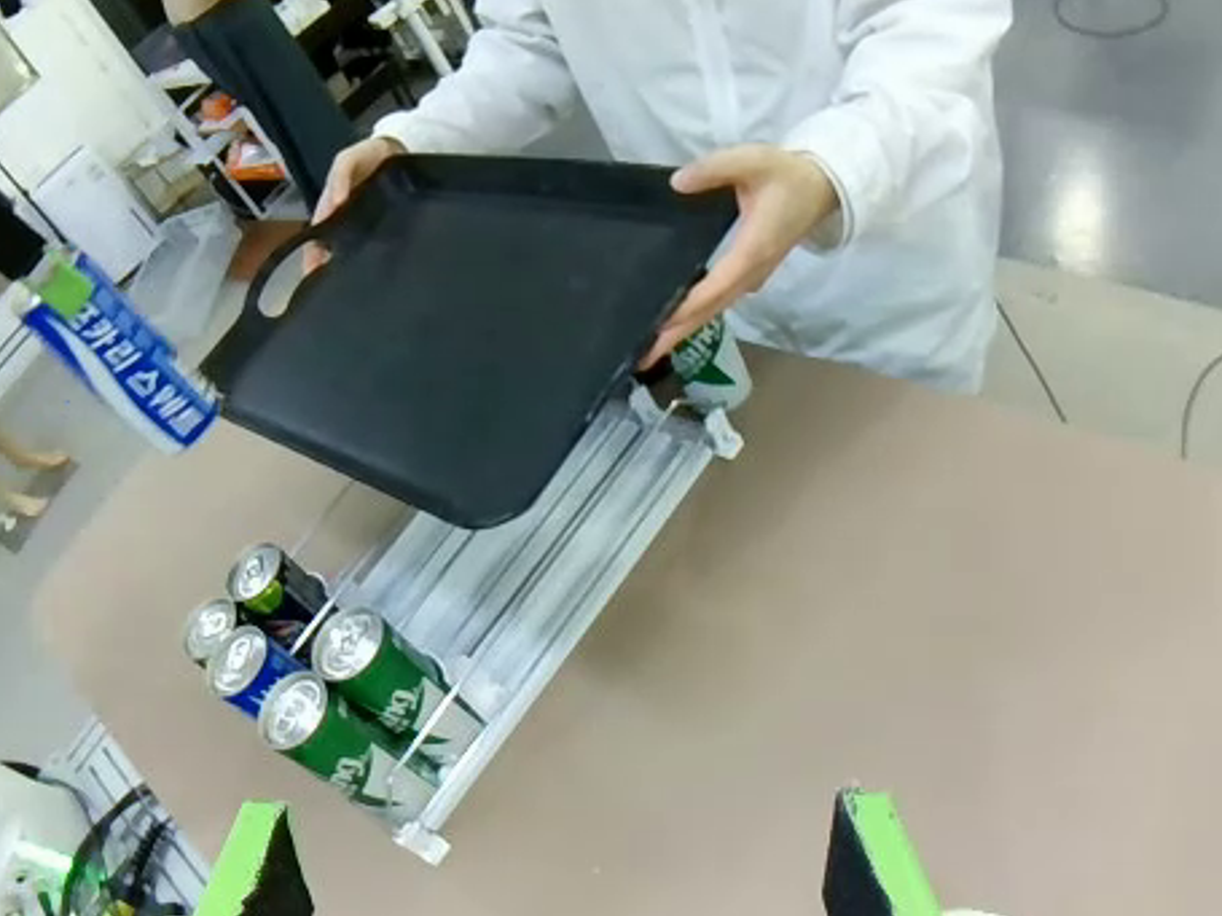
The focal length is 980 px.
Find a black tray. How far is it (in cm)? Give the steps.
Pixel: (492, 296)
Edges: (343, 471), (557, 162)
Span in the image = √((557 - 343)² + (471 - 162)²) = 376 px
True span ≈ 26.1 cm
Distance = focal length · true span / span in the image = 980 · 26.1 / 376 = 68.0 cm
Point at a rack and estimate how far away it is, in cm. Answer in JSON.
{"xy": [498, 605], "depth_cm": 72.9}
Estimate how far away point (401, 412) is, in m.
0.636
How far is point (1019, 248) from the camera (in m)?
1.928
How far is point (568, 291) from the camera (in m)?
0.620
